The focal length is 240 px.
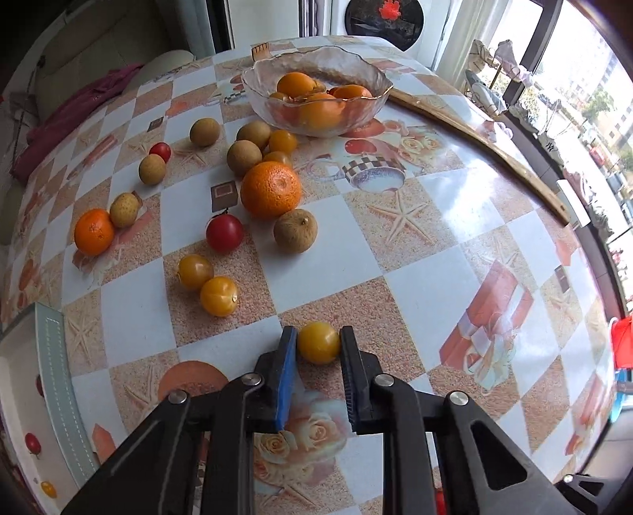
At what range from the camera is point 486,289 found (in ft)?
0.467

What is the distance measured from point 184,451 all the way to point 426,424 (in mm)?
76

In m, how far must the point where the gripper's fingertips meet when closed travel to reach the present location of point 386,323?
0.039

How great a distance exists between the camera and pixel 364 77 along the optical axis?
0.605ft

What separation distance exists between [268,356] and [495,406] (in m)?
0.151

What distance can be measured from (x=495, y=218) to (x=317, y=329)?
0.573 ft

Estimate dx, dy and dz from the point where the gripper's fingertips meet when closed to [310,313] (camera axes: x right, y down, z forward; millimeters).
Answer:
(-4, -11, 4)

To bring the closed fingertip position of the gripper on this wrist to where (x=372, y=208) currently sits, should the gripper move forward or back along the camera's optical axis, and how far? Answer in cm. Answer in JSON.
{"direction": "forward", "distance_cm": 3.1}

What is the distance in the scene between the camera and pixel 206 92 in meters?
0.222

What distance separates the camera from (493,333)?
131mm

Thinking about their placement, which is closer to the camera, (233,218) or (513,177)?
(233,218)

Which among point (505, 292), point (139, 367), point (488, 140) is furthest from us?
point (488, 140)

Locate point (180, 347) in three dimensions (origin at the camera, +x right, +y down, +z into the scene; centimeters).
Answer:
(-8.2, 4.6, 12.3)

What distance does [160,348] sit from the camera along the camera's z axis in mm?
122

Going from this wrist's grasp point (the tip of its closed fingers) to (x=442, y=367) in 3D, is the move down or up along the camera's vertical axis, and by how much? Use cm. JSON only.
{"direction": "down", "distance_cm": 2.3}

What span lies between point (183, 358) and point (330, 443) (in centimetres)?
9.6

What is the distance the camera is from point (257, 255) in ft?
0.478

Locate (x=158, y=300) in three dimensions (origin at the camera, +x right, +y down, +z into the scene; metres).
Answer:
(-0.103, 0.019, 0.133)

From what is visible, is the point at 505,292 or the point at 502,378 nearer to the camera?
the point at 502,378

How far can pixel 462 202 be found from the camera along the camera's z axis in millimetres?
168

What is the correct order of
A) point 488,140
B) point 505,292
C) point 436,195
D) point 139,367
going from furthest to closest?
point 488,140 > point 436,195 > point 505,292 > point 139,367

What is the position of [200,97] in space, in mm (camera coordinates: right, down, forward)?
(-145, -213, 218)

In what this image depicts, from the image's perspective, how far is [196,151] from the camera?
180mm

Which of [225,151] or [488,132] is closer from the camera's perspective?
[225,151]

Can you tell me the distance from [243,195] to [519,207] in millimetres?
244

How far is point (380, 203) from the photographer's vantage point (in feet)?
0.535

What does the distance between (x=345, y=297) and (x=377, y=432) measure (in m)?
0.082
